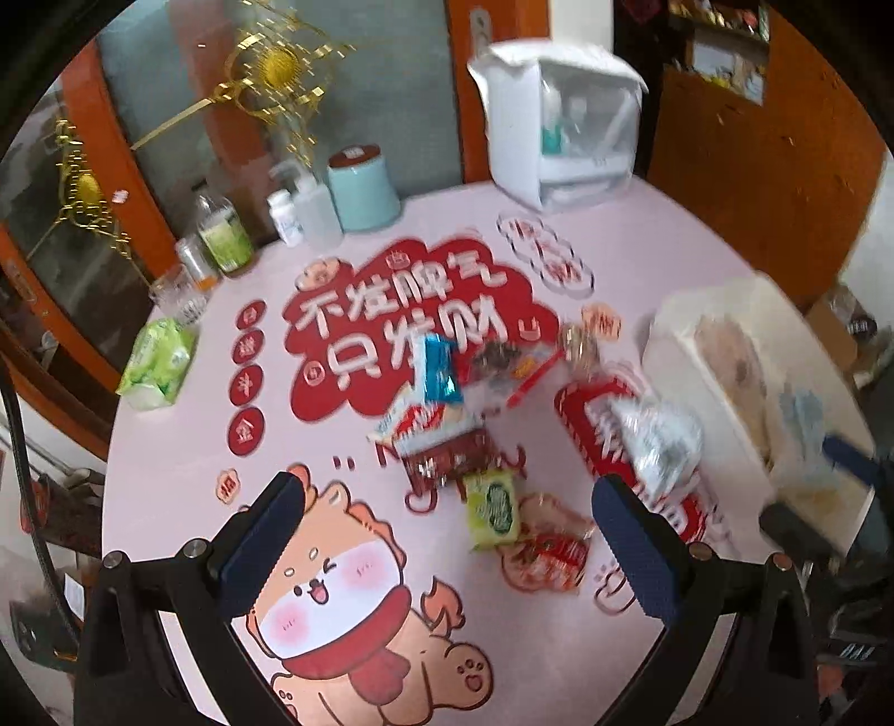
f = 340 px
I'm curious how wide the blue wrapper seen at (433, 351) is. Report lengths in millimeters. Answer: 38
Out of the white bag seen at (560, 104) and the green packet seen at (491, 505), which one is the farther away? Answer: white bag
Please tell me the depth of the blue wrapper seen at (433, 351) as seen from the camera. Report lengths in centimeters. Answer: 34.3
